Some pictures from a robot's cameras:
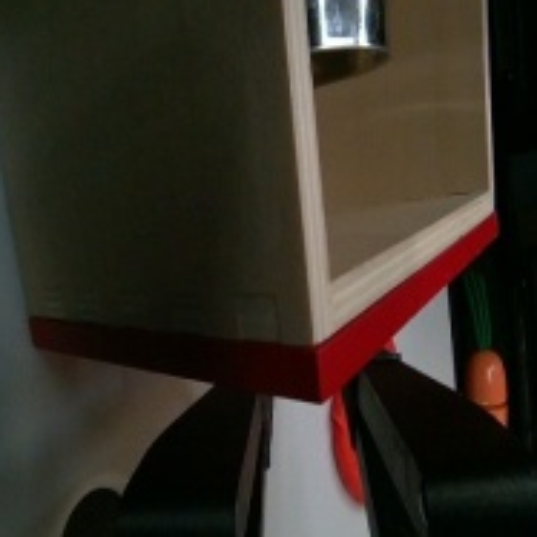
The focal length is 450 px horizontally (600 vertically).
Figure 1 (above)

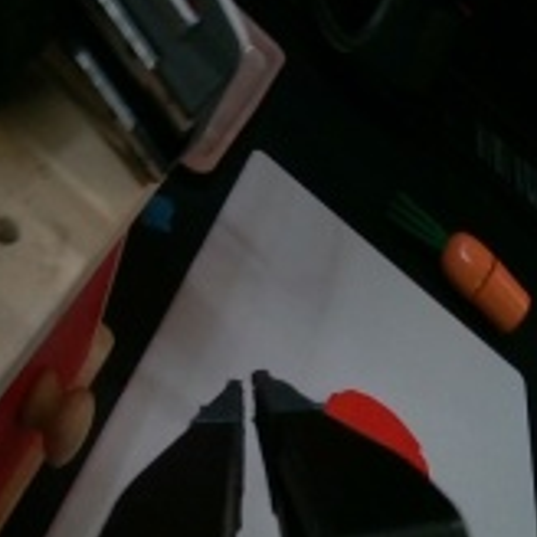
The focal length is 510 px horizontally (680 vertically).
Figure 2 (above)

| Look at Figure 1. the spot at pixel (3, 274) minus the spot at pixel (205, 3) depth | 4.9 cm |
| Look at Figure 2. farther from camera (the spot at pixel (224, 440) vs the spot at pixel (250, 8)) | the spot at pixel (250, 8) |
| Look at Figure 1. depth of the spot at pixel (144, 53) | 8.8 cm |
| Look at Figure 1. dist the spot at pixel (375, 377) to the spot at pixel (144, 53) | 7.3 cm |
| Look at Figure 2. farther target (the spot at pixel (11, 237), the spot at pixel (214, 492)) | the spot at pixel (11, 237) |
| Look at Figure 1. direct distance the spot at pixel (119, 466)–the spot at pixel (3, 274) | 5.7 cm |
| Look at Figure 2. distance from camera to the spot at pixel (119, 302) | 27.8 cm |
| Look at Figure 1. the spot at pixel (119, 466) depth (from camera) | 14.8 cm |
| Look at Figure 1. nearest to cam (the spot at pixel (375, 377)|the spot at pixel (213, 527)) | the spot at pixel (213, 527) |
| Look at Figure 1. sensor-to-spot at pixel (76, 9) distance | 9.8 cm |
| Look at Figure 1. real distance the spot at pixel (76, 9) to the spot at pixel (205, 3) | 3.7 cm |
